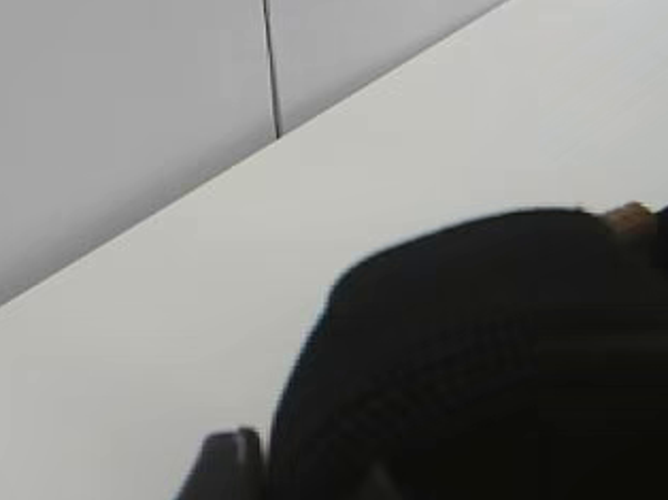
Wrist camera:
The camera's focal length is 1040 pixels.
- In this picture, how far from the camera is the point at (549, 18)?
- 70.6cm.
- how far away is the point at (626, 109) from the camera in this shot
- 60.8cm.
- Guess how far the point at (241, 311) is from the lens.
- 47.5cm.
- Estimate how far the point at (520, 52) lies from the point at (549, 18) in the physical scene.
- 5.4cm.
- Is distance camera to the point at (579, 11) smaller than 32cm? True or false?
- False.
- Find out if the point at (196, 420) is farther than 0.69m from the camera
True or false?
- False.
